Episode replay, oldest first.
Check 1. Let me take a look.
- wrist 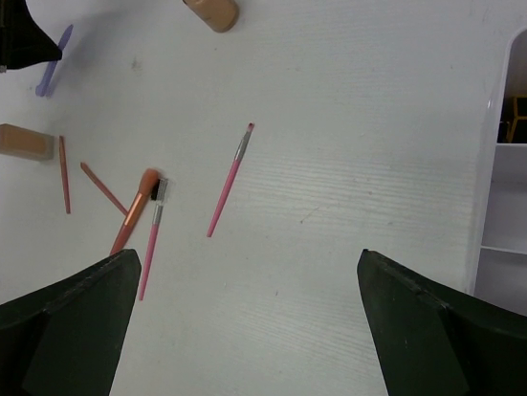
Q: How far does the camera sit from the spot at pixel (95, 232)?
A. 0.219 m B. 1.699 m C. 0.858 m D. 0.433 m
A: D
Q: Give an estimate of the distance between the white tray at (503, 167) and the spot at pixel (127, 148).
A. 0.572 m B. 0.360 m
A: B
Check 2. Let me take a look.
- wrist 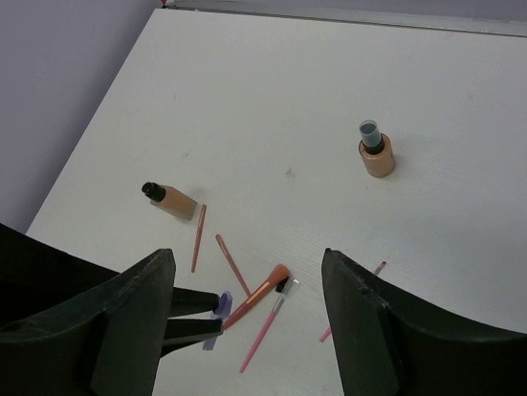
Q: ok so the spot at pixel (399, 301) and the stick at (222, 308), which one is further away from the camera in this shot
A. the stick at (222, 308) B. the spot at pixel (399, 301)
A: A
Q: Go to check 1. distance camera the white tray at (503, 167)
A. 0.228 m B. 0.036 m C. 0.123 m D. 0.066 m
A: A
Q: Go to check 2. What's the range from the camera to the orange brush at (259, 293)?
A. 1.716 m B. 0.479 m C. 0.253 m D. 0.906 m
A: B
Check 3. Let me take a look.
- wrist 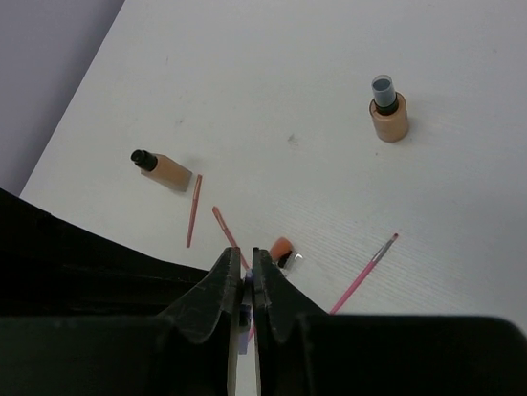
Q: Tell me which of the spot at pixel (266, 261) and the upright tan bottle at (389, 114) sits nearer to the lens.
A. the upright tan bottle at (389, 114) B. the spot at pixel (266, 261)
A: B
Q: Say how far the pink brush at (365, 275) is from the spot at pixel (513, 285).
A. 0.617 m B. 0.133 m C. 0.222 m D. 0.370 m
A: B
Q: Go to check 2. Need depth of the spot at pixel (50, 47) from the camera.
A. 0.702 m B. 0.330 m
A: A
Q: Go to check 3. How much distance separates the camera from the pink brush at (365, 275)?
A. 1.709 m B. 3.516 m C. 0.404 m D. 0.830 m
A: C
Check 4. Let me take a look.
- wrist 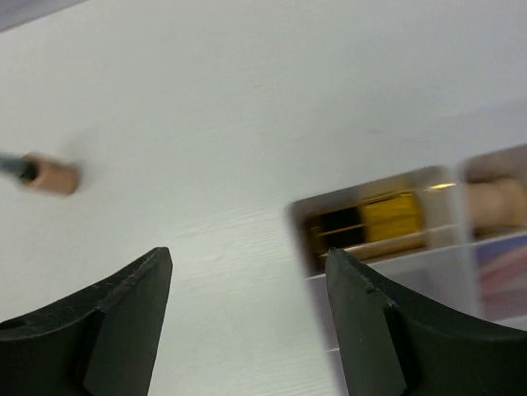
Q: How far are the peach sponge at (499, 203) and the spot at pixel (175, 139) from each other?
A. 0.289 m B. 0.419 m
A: A
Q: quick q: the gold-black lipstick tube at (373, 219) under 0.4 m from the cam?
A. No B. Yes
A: B
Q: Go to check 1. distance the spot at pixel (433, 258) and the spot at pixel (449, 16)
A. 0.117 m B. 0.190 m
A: B
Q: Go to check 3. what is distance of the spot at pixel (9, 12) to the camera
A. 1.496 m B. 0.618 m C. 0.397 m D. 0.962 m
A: B
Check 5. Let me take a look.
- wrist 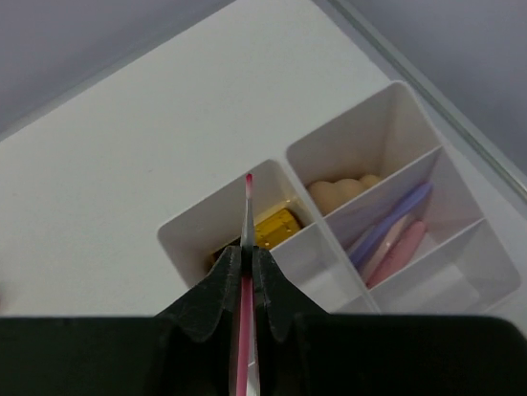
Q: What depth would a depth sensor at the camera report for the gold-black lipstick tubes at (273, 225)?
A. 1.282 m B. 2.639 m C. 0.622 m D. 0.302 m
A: D
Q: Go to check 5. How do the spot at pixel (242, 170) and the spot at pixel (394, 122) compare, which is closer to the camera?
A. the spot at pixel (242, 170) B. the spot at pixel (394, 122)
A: B
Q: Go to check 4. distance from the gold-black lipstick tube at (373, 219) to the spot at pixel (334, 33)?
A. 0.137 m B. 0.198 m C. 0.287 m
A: B
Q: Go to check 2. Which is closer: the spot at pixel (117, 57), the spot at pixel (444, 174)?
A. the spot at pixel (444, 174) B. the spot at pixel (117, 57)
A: A
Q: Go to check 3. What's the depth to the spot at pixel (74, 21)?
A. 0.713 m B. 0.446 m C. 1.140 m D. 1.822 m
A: A
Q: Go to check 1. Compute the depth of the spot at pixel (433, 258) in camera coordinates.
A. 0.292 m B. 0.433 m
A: A
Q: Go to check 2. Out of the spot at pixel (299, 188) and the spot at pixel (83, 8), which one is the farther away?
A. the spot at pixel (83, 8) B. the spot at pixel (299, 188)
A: A
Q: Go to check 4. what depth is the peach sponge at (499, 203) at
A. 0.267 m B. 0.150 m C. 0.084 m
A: A
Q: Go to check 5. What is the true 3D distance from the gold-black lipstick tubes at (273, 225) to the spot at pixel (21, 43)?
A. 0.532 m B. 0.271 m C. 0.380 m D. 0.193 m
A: C
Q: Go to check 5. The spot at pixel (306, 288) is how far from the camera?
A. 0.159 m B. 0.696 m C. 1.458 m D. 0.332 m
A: D
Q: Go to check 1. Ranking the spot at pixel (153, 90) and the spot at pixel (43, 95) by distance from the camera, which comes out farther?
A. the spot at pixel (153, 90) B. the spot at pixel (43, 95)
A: B
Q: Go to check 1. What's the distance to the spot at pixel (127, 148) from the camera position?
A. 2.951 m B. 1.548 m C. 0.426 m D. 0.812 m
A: C
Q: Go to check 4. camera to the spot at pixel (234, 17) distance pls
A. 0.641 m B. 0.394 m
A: B
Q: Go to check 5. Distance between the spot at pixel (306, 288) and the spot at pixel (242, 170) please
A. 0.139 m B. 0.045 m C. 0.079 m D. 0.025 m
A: A
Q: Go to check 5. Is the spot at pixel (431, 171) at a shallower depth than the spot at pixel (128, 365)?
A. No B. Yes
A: A
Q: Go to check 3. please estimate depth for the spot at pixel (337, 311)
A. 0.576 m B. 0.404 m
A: B
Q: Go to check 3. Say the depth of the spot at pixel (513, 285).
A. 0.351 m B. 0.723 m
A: A
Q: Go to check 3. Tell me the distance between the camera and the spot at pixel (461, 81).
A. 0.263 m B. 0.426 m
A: B
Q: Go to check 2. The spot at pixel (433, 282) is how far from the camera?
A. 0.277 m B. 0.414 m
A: B
